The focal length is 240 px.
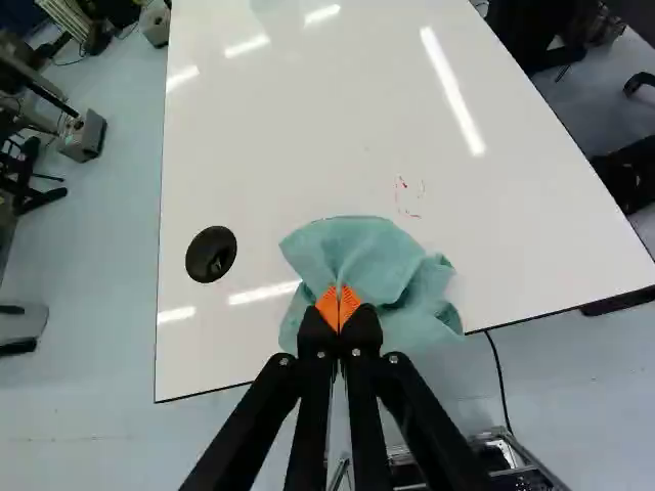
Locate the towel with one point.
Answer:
(359, 246)

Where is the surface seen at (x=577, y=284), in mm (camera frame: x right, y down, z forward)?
(244, 30, 244)

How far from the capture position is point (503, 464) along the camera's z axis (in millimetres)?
712

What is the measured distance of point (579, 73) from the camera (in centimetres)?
112.6

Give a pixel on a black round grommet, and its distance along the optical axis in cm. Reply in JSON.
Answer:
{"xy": [211, 254], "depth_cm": 34.4}

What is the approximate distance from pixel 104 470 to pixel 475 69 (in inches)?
76.72

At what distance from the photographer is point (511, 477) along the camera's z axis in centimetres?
54.2

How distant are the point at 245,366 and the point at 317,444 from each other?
9.10 inches

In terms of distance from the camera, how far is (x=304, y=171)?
0.362m

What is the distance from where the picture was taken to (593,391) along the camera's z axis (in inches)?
31.38

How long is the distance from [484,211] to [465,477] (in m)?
0.277

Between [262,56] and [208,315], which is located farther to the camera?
[262,56]

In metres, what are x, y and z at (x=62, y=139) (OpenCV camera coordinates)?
(-2.008, -0.845, 1.711)

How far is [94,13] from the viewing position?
2.286 metres

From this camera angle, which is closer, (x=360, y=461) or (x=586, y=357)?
(x=360, y=461)

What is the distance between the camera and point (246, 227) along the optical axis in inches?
13.92

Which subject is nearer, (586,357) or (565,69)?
(586,357)

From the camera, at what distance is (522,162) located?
0.971 feet

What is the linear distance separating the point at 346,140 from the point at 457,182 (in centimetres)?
16.9
